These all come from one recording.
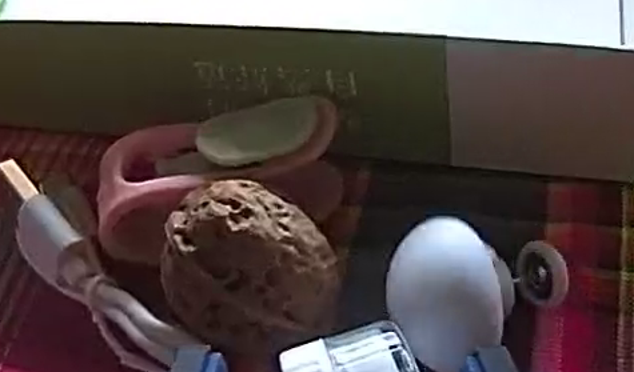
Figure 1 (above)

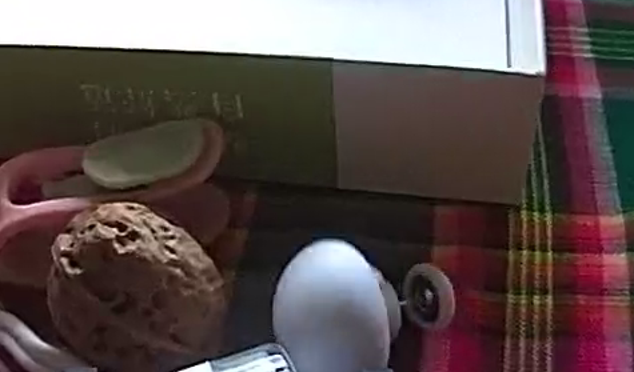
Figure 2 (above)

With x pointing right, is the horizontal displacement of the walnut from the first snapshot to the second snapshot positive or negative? negative
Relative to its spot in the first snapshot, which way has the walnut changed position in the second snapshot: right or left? left
